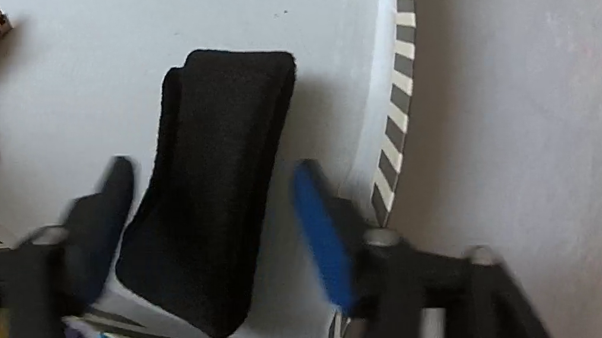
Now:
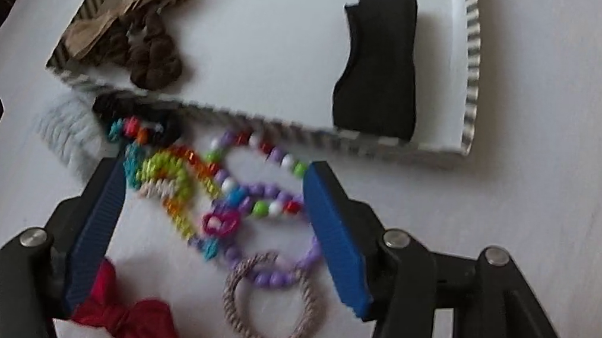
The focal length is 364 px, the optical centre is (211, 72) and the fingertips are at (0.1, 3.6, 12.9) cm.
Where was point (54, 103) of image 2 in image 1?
out of view
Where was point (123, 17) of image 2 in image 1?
out of view
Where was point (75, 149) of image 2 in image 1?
out of view
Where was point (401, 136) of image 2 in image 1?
[210, 333]
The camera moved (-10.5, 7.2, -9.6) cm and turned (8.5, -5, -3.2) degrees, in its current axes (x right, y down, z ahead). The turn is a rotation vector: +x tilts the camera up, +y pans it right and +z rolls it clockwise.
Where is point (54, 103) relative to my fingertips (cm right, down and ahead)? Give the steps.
In image 1: out of view, so can't triangulate
Depth by eye ≈ 27.7 cm
Right of the camera ≈ -12.8 cm
Down from the camera ≈ 2.5 cm
From the fingertips = (right, down, depth) - fingertips = (-12.8, 2.5, 27.7) - (0.1, 3.6, 12.9) = (-12.9, -1.1, 14.8) cm
Between the fingers? no
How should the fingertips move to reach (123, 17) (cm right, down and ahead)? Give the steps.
In image 1: out of view, so can't triangulate
Depth by eye ≈ 31.0 cm
Right of the camera ≈ -7.7 cm
Down from the camera ≈ -4.8 cm
From the fingertips = (right, down, depth) - fingertips = (-7.7, -4.8, 31.0) - (0.1, 3.6, 12.9) = (-7.8, -8.4, 18.1) cm
Between the fingers? no
